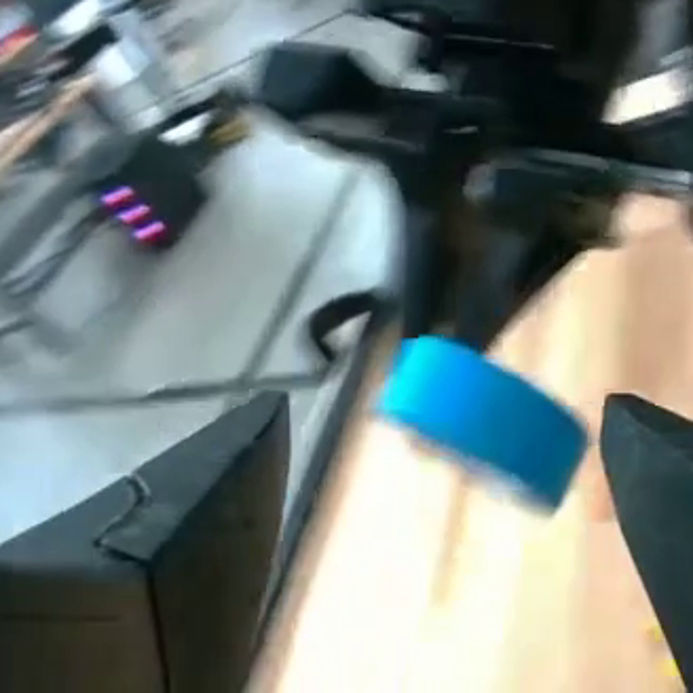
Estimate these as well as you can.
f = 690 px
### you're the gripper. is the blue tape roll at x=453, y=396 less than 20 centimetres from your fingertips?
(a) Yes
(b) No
a

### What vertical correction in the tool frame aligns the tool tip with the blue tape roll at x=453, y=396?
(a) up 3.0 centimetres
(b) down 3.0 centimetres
b

